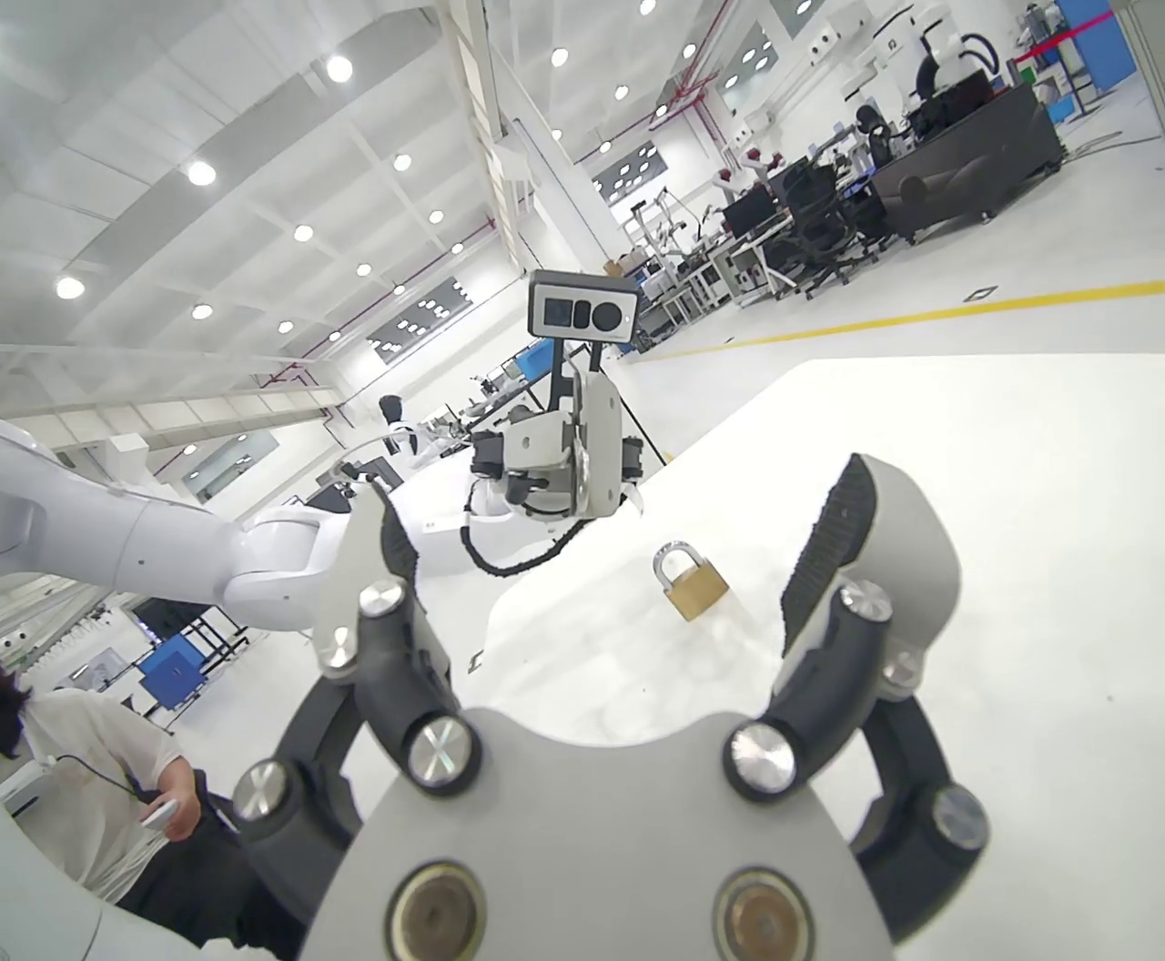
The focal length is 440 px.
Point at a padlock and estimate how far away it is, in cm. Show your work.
Location: (697, 589)
Edge pixels: (665, 594), (706, 560)
Size in pixels = √((706 − 665)² + (594 − 560)²) = 53 px
Actual size ≈ 4.2 cm
Depth = focal length × actual size ÷ size in pixels = 440 × 4.2 ÷ 53 = 34.9 cm
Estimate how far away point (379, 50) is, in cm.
283.4
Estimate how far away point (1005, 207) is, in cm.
251.3
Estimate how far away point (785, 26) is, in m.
4.382
